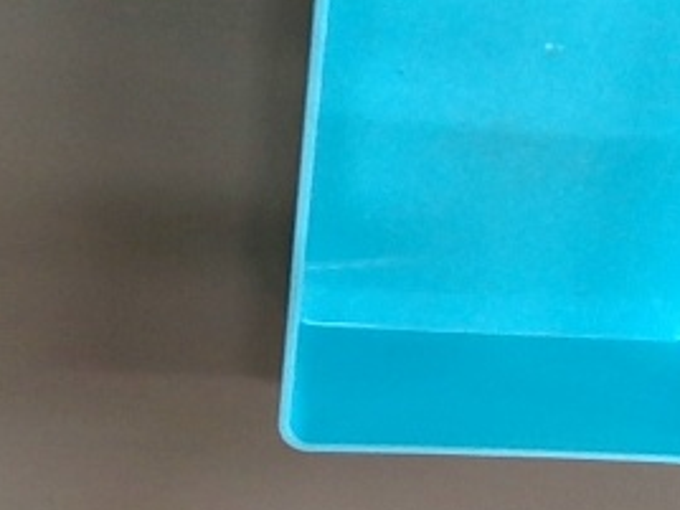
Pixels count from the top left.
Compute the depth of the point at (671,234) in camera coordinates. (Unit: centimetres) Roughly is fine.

52 centimetres

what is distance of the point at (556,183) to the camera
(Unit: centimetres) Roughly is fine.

51 centimetres

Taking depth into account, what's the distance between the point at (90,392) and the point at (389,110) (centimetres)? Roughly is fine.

22 centimetres

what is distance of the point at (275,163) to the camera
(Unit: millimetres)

487 millimetres

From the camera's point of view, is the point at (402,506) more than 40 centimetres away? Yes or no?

yes

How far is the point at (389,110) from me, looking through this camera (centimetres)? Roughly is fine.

48 centimetres

